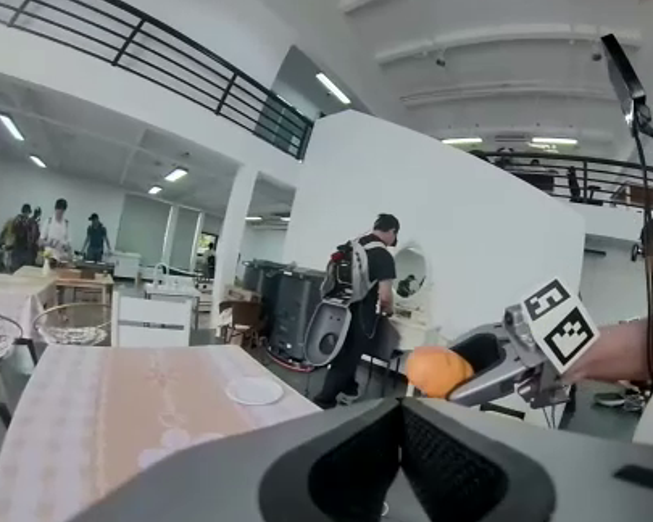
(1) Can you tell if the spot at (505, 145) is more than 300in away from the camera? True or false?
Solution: False
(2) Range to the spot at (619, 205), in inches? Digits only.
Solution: 82.3
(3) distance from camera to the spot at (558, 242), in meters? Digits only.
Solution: 1.559
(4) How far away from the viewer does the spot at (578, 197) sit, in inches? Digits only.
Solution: 98.9
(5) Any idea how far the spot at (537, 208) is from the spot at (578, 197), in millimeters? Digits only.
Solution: 2182
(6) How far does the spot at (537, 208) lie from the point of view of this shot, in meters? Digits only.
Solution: 1.728
